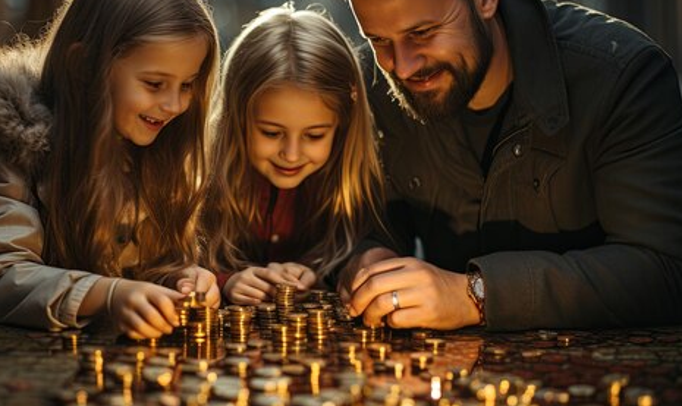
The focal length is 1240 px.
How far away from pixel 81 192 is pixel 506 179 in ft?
3.87

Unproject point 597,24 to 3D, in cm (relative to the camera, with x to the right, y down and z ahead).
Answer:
(72, -51, 352)

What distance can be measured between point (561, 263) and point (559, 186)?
2.05 ft

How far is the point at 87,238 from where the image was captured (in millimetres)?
3213

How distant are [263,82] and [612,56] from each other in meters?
1.12

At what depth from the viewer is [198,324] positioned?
8.34ft

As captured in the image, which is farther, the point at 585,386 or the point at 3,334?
the point at 3,334

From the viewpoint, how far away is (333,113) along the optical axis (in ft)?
12.8

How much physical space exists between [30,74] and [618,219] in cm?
163

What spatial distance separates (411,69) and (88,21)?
0.94m

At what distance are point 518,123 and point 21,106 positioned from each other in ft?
4.35

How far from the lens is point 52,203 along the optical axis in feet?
10.4

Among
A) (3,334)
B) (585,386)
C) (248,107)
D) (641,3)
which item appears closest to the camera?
(585,386)

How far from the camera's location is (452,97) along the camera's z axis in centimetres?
344

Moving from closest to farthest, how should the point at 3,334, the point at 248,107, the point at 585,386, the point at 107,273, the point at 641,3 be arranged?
the point at 585,386 < the point at 3,334 < the point at 107,273 < the point at 248,107 < the point at 641,3

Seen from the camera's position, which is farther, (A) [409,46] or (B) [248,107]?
(B) [248,107]

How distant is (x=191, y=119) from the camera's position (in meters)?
3.65

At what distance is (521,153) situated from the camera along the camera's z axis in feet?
11.3

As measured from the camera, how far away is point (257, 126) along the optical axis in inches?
153

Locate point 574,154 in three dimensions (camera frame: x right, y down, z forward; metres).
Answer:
(0.63, -0.13, 3.38)

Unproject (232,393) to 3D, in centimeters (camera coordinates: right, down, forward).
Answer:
(-18, 31, 202)

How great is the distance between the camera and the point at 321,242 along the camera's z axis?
385cm

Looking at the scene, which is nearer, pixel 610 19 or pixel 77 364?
pixel 77 364
